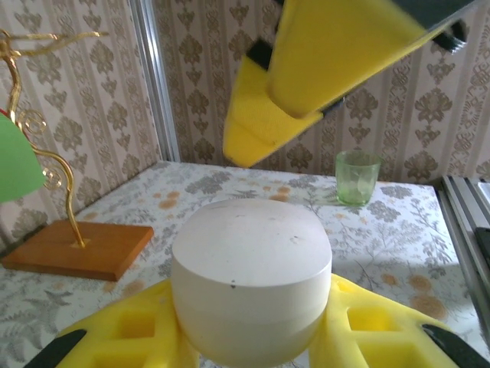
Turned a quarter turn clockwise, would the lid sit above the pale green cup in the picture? yes
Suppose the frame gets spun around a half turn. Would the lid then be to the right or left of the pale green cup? right
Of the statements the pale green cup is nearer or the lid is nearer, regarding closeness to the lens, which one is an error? the pale green cup is nearer
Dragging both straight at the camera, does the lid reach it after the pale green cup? no
